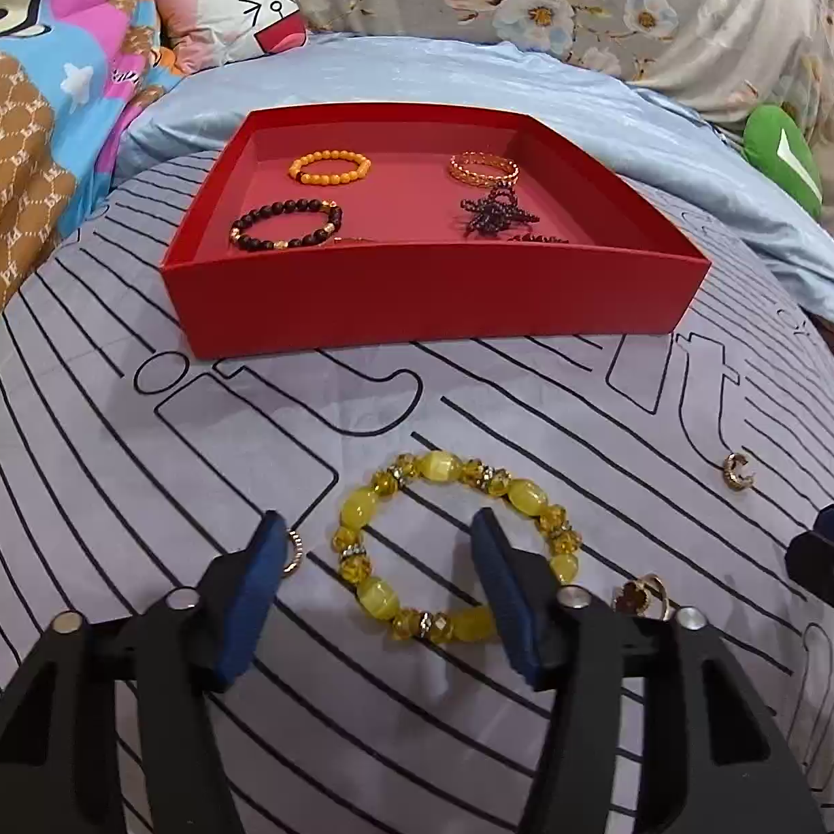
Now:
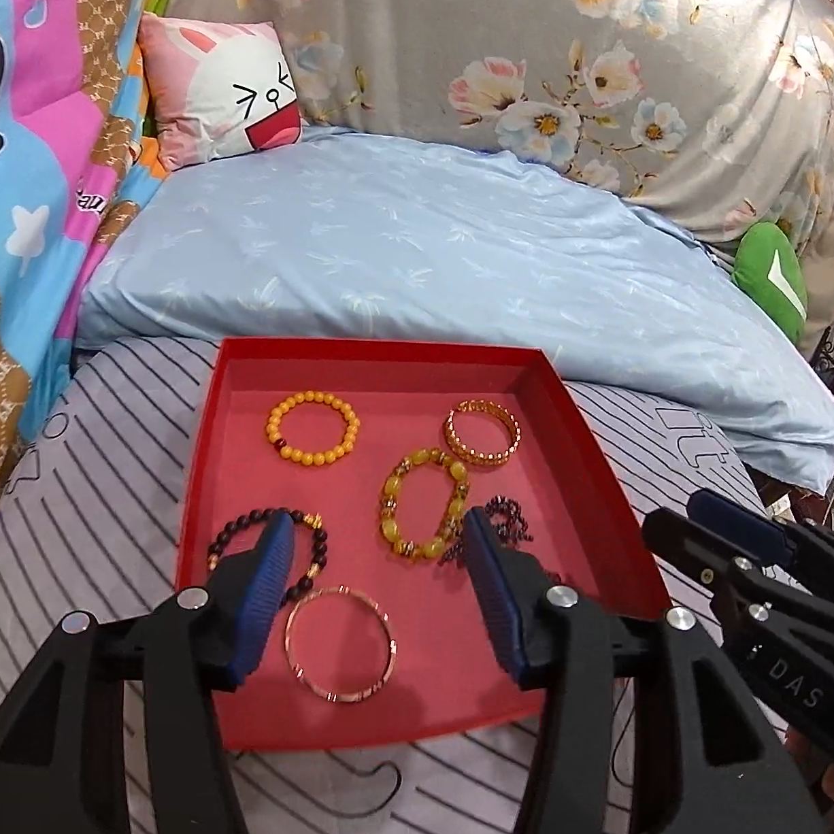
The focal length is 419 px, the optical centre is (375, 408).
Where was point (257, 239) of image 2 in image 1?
[275, 85]
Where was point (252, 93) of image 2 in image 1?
[257, 5]
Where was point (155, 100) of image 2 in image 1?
[167, 20]
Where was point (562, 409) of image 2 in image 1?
[553, 145]
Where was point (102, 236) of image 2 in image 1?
[136, 102]
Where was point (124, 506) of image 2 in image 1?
[157, 230]
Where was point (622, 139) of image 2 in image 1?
[616, 26]
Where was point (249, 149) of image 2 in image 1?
[260, 53]
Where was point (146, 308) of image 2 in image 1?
[180, 133]
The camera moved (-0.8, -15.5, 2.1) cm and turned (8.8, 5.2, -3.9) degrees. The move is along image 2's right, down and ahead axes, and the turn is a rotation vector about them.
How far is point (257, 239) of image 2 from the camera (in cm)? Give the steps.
Same point in image 1: (275, 85)
Lens distortion: too large to triangulate
Depth by eye ≈ 40.5 cm
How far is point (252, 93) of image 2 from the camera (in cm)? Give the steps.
Same point in image 1: (257, 5)
Lens distortion: too large to triangulate
Depth by eye ≈ 60.3 cm
